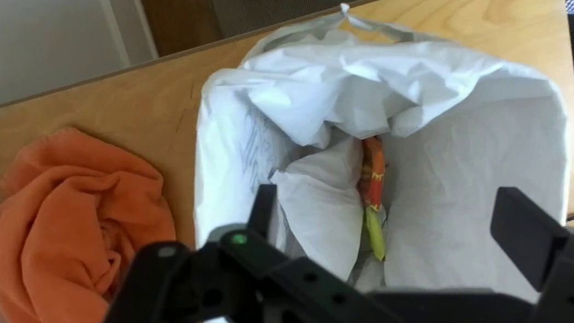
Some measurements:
[INFO] foreground pick, the surface at (141, 291) vs the surface at (323, 122): the surface at (141, 291)
[INFO] straight-line distance the orange-and-red strip seen at (374, 172) to the surface at (268, 216): 262 mm
[INFO] distance from camera to the surface at (134, 304): 90 mm
